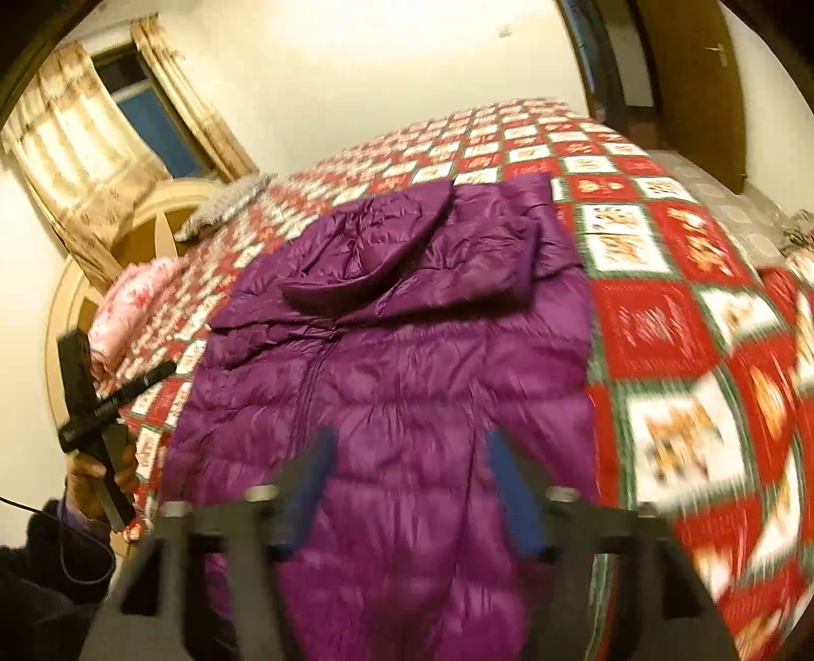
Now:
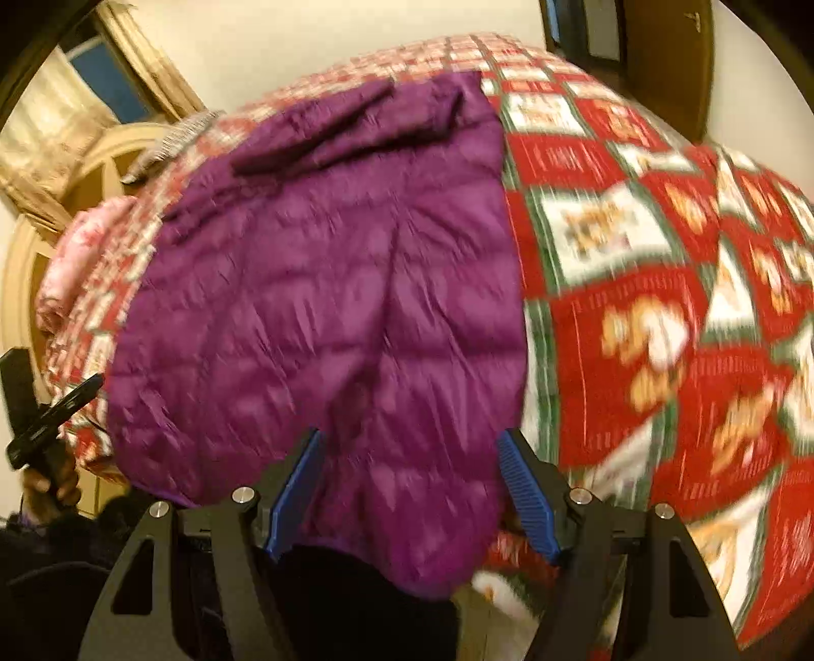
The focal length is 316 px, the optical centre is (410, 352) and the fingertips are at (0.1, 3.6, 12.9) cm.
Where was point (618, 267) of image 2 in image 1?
[690, 503]
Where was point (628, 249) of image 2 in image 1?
[705, 480]
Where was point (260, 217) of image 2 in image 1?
[317, 374]
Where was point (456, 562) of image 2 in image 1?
out of view
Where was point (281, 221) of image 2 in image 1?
[341, 393]
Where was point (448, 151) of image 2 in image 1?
[530, 321]
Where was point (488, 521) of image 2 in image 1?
out of view
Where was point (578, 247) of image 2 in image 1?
[658, 468]
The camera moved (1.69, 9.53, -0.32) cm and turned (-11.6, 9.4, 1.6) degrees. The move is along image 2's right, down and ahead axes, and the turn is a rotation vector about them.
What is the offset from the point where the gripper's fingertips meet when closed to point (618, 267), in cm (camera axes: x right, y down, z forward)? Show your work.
In image 1: (690, 503)
Lens distortion: too large to triangulate
Estimated depth ≈ 14.0 cm
Right of the camera ≈ 11.4 cm
Down from the camera ≈ -4.6 cm
From the fingertips = (right, down, depth) - fingertips = (11.4, -4.6, 14.0) - (0.1, 3.6, 12.9) = (11.3, -8.2, 1.1) cm
Between the fingers? no
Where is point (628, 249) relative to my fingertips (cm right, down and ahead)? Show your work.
In image 1: (705, 480)
Lens distortion: too large to triangulate
Estimated depth ≈ 14.2 cm
Right of the camera ≈ 12.6 cm
Down from the camera ≈ -5.9 cm
From the fingertips = (right, down, depth) - fingertips = (12.6, -5.9, 14.2) - (0.1, 3.6, 12.9) = (12.5, -9.5, 1.3) cm
Between the fingers? no
